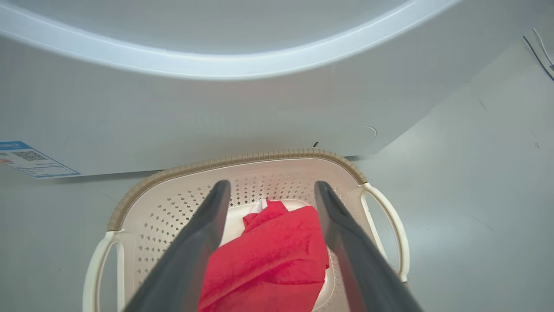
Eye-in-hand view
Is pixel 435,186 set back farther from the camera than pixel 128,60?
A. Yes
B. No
A.
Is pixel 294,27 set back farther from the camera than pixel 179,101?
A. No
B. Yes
A.
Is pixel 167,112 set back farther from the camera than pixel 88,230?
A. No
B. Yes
A.
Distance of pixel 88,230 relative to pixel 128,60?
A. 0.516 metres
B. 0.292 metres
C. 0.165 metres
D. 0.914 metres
B.
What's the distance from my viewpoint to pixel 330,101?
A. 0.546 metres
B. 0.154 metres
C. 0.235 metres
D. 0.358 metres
C.
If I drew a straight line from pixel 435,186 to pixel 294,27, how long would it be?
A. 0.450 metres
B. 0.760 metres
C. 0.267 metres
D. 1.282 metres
A.
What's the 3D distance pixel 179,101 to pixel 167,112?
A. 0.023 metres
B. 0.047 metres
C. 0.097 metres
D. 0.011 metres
A.
